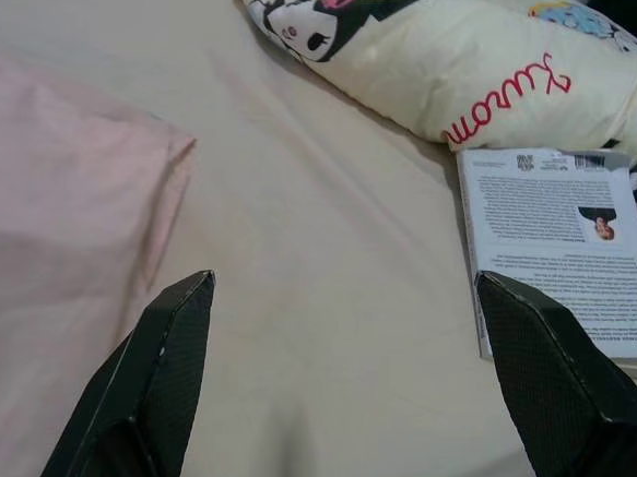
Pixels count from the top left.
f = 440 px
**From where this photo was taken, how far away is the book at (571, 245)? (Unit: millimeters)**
Approximately 391 mm

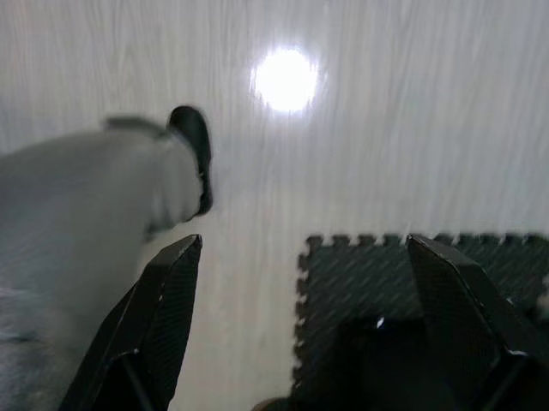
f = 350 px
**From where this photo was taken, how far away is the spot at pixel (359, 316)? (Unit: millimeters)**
Approximately 725 mm

